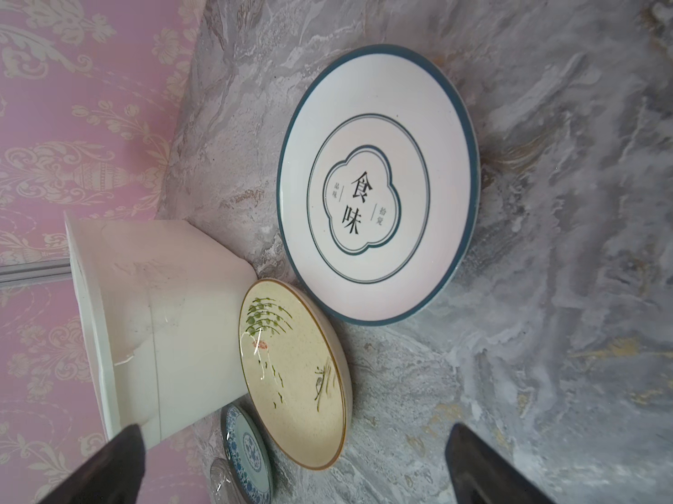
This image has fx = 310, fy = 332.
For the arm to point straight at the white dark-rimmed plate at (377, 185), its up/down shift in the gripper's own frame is 1.5 inches up.
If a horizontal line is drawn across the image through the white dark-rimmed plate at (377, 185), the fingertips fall below it.
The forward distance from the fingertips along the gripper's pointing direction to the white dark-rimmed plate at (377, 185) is 6.3 inches.
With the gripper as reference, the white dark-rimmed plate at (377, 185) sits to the right.
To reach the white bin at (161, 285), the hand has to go left.
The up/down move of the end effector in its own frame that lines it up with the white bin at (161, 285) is 2.7 inches down.
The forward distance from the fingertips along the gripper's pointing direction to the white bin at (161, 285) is 8.3 inches.
